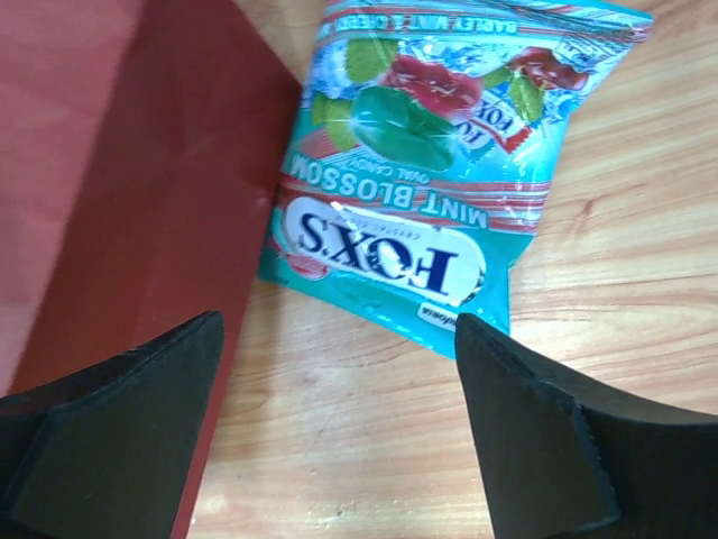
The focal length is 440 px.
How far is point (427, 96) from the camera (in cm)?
18.2
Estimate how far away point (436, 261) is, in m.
0.197
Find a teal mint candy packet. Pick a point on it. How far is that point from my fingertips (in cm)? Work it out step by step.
Where the fingertips would meet: pixel (337, 324), depth: about 14.9 cm
Teal mint candy packet: pixel (438, 107), depth: about 18.2 cm
Ahead = object depth - fingertip depth = 18.2 - 14.9 = 3.3 cm
Right of the fingertips: about 4.1 cm
Down from the fingertips: about -8.6 cm
Distance = sqrt(ahead^2 + right^2 + down^2) = sqrt(3.3^2 + 4.1^2 + (-8.6)^2) = 10.1 cm
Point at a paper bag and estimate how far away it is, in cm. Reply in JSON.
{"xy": [146, 94], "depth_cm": 12.6}
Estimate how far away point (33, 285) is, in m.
0.117
